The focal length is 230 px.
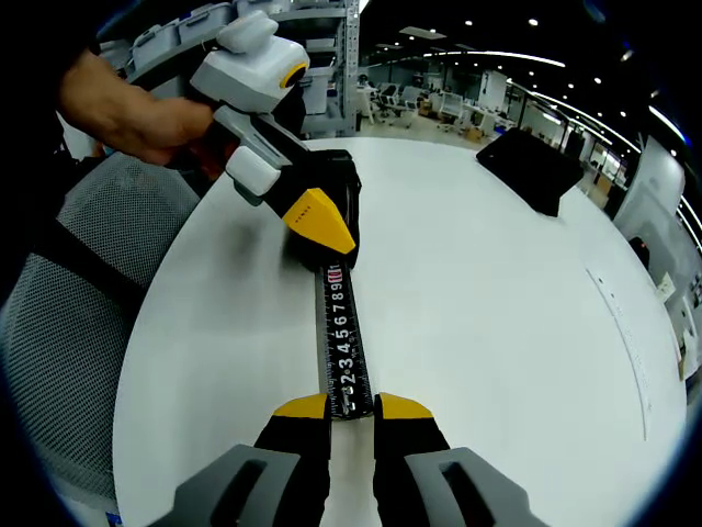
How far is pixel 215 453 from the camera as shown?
96mm

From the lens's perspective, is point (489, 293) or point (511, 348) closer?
point (511, 348)

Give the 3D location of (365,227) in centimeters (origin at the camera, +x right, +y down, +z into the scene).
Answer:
(1.2, -5.4, 23.9)

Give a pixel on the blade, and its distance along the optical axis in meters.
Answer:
[342,342], 0.130 meters

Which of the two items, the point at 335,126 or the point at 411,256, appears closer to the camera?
the point at 411,256

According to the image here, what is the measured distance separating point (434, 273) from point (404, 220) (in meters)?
0.082

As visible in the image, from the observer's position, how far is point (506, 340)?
156 millimetres

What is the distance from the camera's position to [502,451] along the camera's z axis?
0.100m

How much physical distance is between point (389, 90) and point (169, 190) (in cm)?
462.8

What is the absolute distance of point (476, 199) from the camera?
302 millimetres

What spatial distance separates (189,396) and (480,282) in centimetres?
26.0

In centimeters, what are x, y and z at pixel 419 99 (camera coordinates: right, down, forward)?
(123.9, -340.3, 328.6)

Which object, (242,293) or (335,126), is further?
(335,126)

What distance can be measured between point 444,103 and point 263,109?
4.476 meters

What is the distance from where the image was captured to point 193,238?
0.741 feet

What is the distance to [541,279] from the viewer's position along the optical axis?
0.664 feet

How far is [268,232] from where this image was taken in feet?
0.756

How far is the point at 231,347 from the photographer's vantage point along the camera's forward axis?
147mm
